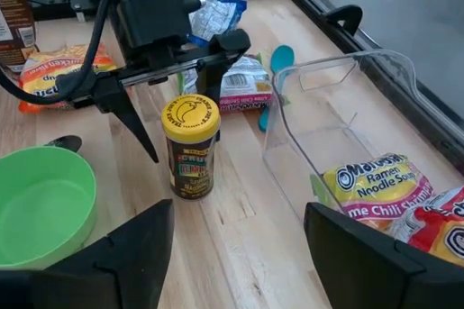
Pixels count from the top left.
> Does the end effector have to travel left to line up with the jar seen at (191, 147)? Return a boolean.
True
> How much more forward travel do the fingers need to be level with the jar seen at (191, 147)? Round it.
6 inches.
